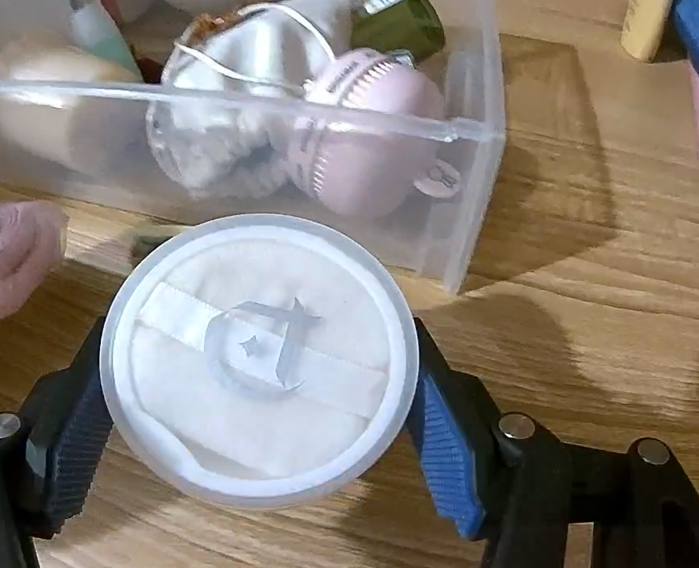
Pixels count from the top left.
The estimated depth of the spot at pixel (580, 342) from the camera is 17.7 centimetres.
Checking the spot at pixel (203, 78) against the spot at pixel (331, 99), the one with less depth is the spot at pixel (331, 99).
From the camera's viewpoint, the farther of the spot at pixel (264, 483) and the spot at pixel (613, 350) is the spot at pixel (613, 350).
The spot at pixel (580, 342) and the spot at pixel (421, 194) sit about 8.8 centimetres from each other.
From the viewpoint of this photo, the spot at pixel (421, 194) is 15.2 centimetres away.
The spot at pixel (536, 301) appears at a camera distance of 18.7 centimetres.
